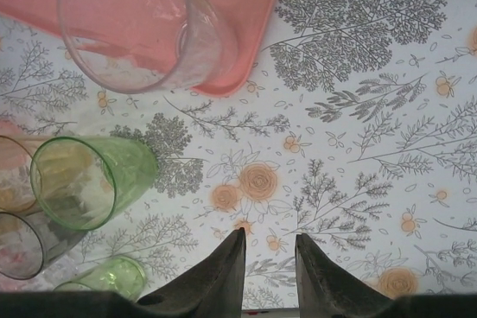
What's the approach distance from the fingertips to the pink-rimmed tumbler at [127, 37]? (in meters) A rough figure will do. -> 0.17 meters
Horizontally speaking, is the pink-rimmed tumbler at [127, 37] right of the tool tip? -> no
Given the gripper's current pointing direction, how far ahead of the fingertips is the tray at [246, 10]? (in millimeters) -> 245 millimeters
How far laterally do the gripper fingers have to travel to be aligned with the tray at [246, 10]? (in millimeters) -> 24 millimeters to the left
